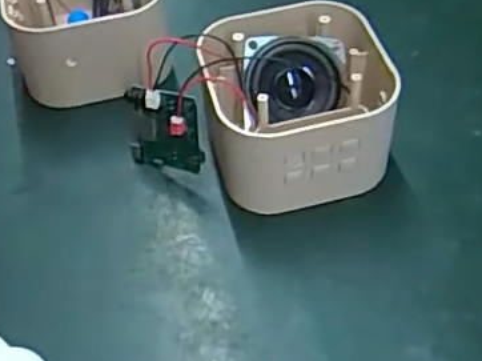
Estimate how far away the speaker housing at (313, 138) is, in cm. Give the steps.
Edge pixels: (299, 1), (299, 210)
Actual size ≈ 10.6 cm
Apparent size = 210 - 1 = 209 px
Focal length ≈ 760 px
Distance = focal length × actual size / apparent size = 760 × 10.6 / 209 = 38.5 cm
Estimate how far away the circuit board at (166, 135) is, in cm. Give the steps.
Edge pixels: (165, 86), (165, 168)
Actual size ≈ 4.1 cm
Apparent size = 168 - 86 = 82 px
Distance = focal length × actual size / apparent size = 760 × 4.1 / 82 = 38.0 cm
